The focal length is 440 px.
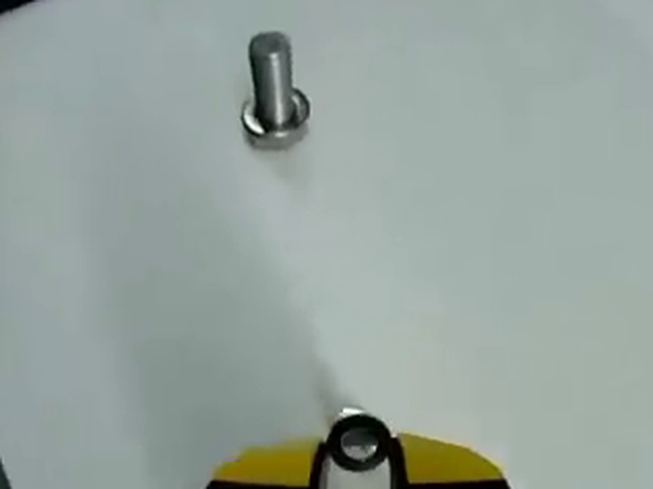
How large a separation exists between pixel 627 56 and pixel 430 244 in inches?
10.73

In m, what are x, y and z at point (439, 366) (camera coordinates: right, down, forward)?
(0.052, 0.057, 0.194)

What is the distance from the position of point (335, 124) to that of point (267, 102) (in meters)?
0.05

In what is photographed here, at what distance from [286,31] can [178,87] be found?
0.269 ft

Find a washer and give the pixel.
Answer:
(358, 442)

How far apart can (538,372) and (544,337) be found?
0.02 m

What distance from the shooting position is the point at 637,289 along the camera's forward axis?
21.0 cm

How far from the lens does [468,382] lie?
0.19 m

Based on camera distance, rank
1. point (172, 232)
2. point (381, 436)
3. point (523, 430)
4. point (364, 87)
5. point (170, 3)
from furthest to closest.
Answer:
1. point (170, 3)
2. point (364, 87)
3. point (172, 232)
4. point (523, 430)
5. point (381, 436)

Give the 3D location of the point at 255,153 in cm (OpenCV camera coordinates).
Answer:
(-3.9, -5.0, 23.3)

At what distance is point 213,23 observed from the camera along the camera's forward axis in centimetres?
27.4

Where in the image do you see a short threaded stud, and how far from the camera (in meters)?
[275, 87], 0.197 meters

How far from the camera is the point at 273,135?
22.2cm

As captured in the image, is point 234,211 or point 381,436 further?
point 234,211

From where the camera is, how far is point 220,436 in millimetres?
179

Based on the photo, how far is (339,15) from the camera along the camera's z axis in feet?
0.91

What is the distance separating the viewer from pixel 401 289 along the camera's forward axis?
0.21m

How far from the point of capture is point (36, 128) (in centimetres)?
23.9
